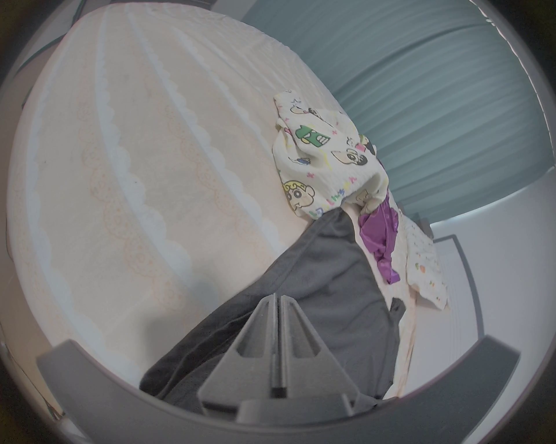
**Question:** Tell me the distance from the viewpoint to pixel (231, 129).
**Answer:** Around 6 inches.

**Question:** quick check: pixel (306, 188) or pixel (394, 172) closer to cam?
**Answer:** Pixel (306, 188).

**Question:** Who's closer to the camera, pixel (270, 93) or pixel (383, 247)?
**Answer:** Pixel (270, 93).

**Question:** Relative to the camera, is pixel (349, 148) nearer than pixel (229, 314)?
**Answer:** No.

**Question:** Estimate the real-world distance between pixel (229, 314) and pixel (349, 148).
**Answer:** Around 9 inches.

